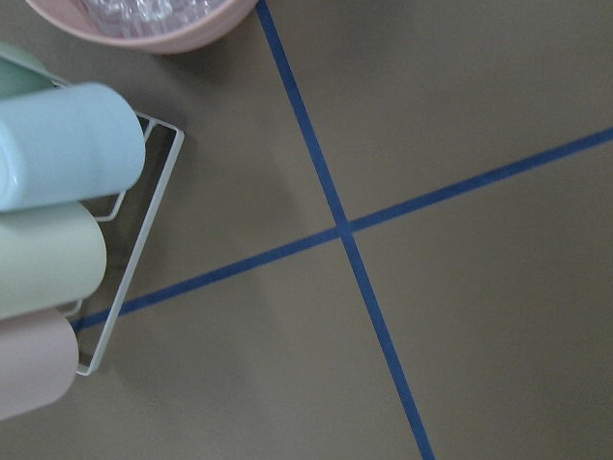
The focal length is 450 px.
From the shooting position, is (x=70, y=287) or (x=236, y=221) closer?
(x=70, y=287)

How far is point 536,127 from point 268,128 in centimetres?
21.8

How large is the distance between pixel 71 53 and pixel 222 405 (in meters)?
0.344

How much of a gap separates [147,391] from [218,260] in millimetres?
136

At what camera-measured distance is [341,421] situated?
0.382 meters

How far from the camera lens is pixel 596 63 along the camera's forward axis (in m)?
0.351

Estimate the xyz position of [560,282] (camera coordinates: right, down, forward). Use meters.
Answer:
(0.202, 0.042, 0.358)

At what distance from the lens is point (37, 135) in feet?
0.808

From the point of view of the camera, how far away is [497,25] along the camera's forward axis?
1.183ft

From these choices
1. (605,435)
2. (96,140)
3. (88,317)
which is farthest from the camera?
(88,317)

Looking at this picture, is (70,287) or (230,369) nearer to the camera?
(70,287)

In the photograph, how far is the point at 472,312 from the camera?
0.367 meters

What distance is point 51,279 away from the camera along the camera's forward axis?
27.4cm

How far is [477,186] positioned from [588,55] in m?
0.132

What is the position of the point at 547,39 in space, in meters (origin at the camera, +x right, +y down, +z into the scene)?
(0.191, -0.151, 0.356)

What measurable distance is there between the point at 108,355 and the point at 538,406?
14.59 inches

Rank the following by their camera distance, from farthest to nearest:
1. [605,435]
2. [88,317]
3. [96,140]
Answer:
[88,317]
[605,435]
[96,140]

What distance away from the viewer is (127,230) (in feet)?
1.320

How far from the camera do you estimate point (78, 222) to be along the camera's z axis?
0.288 metres

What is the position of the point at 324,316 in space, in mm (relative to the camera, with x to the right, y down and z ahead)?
(15, 73, 383)

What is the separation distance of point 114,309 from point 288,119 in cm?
22.9

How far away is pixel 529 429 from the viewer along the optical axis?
0.362 metres

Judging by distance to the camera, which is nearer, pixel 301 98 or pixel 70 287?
pixel 70 287
